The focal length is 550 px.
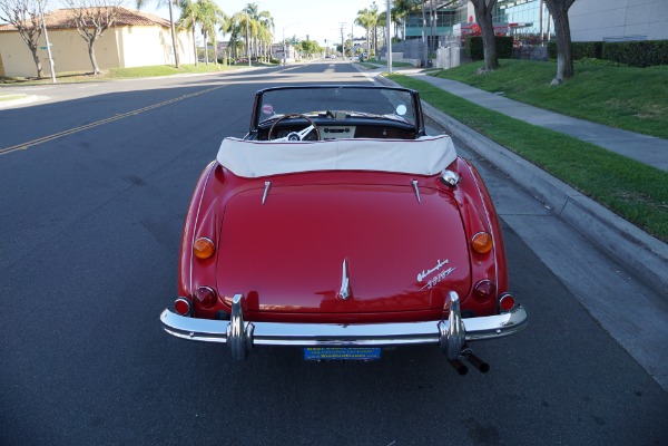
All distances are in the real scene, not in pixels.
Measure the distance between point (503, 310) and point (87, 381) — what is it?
2275 millimetres

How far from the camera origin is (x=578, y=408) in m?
2.78

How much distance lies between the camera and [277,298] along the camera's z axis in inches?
105

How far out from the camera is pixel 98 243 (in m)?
5.19

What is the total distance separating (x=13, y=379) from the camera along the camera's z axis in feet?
9.96

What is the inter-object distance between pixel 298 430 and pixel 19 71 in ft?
193

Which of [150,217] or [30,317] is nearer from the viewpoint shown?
[30,317]

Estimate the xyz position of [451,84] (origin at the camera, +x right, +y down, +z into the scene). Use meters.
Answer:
(4.90, -5.78, 22.92)

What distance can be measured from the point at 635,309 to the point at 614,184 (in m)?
2.78

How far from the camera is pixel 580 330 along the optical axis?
3.53 metres

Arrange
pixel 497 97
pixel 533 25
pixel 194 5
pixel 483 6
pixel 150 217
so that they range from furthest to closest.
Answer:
1. pixel 194 5
2. pixel 533 25
3. pixel 483 6
4. pixel 497 97
5. pixel 150 217

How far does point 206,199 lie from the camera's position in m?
3.11

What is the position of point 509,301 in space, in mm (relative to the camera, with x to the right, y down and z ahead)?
(895, 401, 2807)

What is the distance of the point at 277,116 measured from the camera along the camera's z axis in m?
4.82

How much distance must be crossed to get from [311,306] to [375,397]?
656 mm

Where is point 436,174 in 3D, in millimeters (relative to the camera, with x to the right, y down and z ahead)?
(587, -276, 3131)

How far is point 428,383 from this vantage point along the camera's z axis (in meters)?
3.01

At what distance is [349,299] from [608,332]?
191 centimetres

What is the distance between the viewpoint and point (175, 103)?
18.5 metres

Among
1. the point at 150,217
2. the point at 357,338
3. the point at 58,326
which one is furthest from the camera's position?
the point at 150,217

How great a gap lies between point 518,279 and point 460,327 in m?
1.96

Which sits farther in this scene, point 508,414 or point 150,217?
point 150,217

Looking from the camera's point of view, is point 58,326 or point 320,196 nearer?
point 320,196
